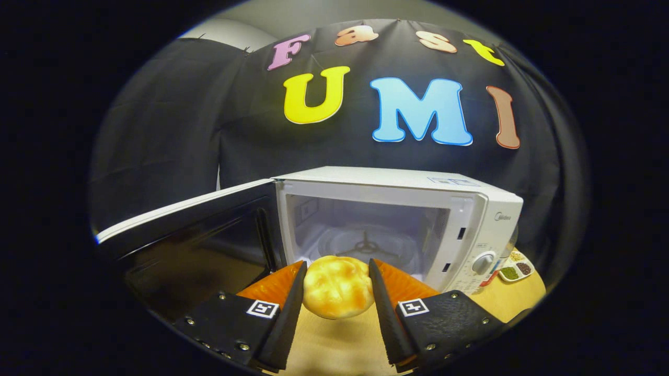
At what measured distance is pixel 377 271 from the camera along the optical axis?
11.7cm

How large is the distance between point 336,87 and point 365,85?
0.116 m

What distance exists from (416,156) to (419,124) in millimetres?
124

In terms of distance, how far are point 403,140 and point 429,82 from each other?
0.288 m

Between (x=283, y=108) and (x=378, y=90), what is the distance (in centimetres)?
40.6

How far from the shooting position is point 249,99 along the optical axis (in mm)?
669

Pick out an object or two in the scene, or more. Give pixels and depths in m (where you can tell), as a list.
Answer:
- glass turntable [366,245]
- wooden table [334,344]
- microwave [471,209]: 0.180 m

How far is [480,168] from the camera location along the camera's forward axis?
431 mm

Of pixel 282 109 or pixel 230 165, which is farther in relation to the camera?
pixel 230 165

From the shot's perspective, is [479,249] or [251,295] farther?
[479,249]

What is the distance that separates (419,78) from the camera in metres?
0.423

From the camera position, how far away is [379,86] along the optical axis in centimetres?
48.9

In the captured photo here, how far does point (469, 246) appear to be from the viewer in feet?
0.578

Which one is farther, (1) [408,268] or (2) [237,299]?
(1) [408,268]

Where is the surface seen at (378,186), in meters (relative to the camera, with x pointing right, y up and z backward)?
(0.051, 0.013, -0.220)

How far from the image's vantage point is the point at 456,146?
0.442 m

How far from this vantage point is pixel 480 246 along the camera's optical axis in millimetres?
166

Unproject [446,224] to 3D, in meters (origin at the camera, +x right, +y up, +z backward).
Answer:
(0.151, -0.049, -0.206)
